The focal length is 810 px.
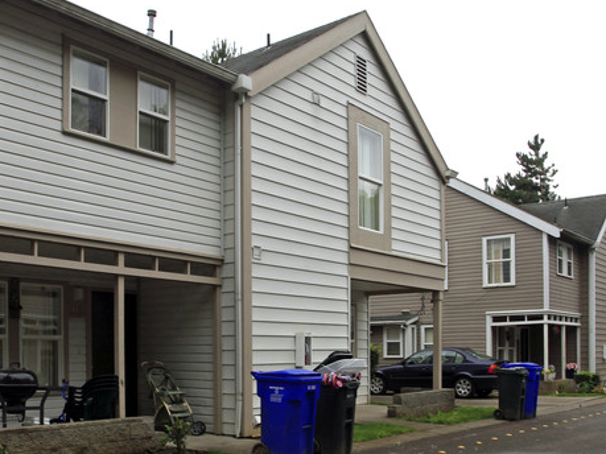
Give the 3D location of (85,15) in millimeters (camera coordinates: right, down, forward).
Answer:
(-2937, -2857, 10704)

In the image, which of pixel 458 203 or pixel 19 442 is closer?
pixel 19 442

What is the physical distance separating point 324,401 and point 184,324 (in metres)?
3.47

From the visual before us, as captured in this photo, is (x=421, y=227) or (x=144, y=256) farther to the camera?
(x=421, y=227)

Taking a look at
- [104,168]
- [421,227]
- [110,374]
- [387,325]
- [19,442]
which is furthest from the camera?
[387,325]

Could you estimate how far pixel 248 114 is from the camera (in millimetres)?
13295

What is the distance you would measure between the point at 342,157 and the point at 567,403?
11073 mm

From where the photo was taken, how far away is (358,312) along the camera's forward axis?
762 inches

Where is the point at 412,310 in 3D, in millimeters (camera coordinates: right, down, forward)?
(4095, 3197, 31271)

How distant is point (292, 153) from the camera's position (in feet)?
47.3

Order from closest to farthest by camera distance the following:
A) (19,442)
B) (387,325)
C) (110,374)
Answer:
(19,442), (110,374), (387,325)

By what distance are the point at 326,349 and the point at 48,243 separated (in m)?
6.40

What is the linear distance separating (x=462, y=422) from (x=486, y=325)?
1529cm

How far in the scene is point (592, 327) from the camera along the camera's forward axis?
3378 centimetres

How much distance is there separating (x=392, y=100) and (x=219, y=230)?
249 inches

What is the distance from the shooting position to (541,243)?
98.1 ft

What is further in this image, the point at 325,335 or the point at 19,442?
the point at 325,335

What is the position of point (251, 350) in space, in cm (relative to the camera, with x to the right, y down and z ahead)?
(-82, 195, 1270)

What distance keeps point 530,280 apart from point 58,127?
22750mm

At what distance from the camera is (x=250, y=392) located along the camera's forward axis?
1267 cm

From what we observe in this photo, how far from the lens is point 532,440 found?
1374cm

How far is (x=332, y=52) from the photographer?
15.8 meters

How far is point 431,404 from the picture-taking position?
56.6 feet
